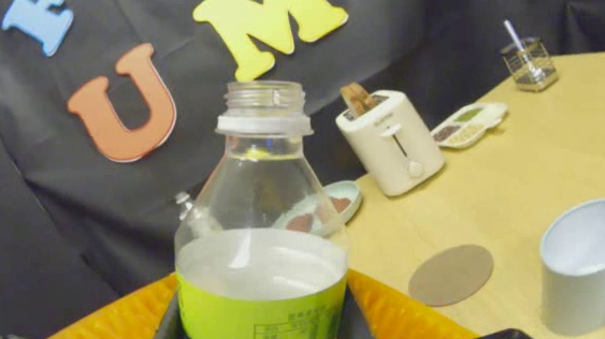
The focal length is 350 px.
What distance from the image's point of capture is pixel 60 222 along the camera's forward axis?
0.827 metres

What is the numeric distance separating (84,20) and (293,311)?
111.4cm

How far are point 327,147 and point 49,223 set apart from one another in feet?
2.692

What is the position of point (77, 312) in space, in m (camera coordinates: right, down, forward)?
(-0.578, 0.468, 0.706)

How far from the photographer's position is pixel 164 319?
10.2 cm

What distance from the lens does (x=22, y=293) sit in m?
0.596

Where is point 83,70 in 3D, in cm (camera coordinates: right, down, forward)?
(-64.0, -32.3, 82.8)

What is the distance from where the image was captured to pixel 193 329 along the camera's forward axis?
0.105 metres

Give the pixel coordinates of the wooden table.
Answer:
(598,150)

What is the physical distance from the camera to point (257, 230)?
104mm

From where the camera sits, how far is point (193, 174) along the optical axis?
34.98 inches

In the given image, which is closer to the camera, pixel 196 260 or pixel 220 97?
pixel 196 260

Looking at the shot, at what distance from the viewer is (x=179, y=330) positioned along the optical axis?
0.362 ft

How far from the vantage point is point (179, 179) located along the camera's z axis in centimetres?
88.9

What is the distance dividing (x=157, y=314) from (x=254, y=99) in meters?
0.092

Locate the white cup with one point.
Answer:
(589, 266)

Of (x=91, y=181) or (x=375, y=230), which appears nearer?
(x=375, y=230)

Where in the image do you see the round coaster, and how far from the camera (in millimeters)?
(450,275), 350 millimeters

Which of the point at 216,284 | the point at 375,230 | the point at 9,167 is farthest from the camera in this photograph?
the point at 9,167

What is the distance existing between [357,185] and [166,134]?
1.701ft

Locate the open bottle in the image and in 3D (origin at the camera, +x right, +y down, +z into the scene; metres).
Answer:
(259,278), at (-0.012, 0.038, 0.099)
